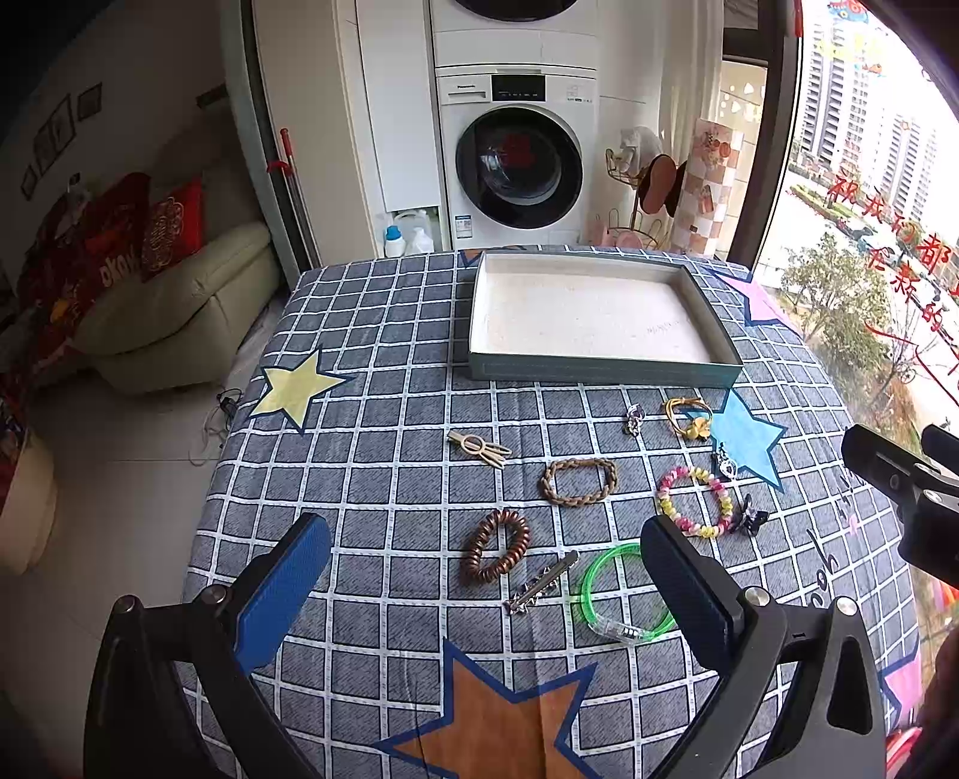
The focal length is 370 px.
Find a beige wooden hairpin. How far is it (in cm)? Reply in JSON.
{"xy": [494, 455], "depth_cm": 30.8}
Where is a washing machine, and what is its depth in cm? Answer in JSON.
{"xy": [517, 133], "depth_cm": 102.6}
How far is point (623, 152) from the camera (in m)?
1.074
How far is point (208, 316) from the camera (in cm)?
85.3
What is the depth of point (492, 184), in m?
1.237
